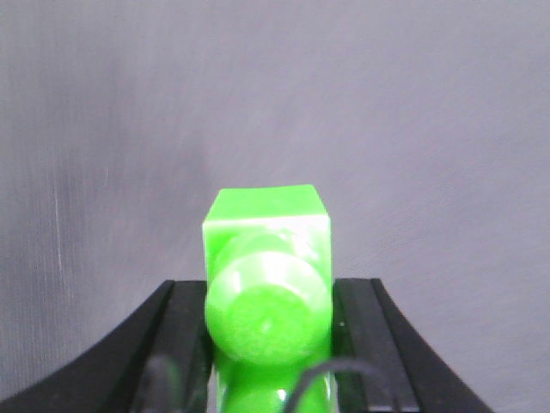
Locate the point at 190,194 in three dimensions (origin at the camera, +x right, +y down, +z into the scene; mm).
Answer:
(-54, 5, 309)

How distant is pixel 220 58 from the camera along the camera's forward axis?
33.0 centimetres

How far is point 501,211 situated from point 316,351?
28.1 cm

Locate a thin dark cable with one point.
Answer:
(320,369)

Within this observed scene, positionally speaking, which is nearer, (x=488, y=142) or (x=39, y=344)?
(x=39, y=344)

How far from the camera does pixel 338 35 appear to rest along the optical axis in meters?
0.341

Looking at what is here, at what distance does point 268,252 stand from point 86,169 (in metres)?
0.257

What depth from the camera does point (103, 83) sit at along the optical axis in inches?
12.56

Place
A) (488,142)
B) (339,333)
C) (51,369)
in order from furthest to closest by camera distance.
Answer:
1. (488,142)
2. (51,369)
3. (339,333)

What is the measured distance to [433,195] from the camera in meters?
0.319

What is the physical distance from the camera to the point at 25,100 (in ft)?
1.023

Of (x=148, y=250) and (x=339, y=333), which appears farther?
(x=148, y=250)

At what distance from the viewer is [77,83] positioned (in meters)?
0.318

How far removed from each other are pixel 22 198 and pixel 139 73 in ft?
0.406

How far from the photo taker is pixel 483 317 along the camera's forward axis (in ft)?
0.991

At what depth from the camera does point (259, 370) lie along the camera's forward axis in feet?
0.305

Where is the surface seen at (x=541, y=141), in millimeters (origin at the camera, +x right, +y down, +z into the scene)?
(218, -36, 336)

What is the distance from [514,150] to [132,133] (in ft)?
0.958
